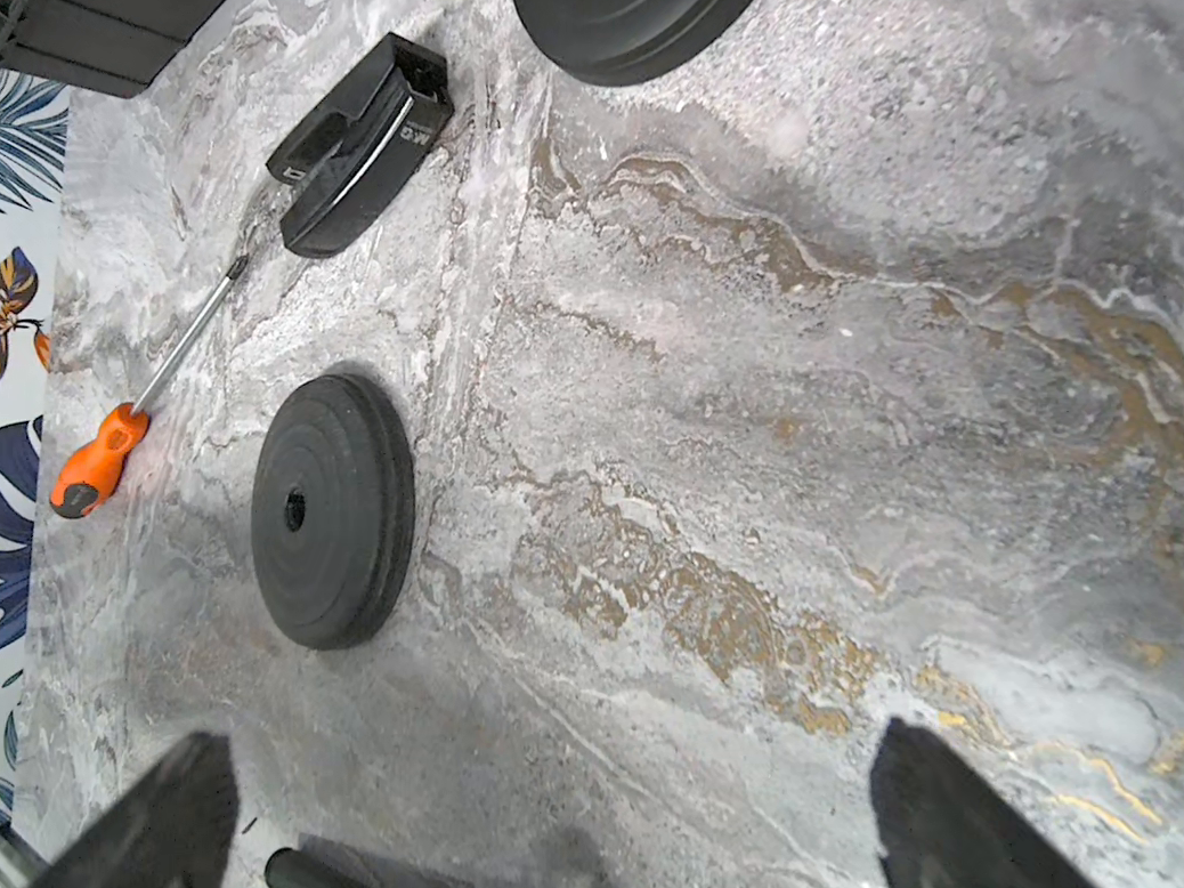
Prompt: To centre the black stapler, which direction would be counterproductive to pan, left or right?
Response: right

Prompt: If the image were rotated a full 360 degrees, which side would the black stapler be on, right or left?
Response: left

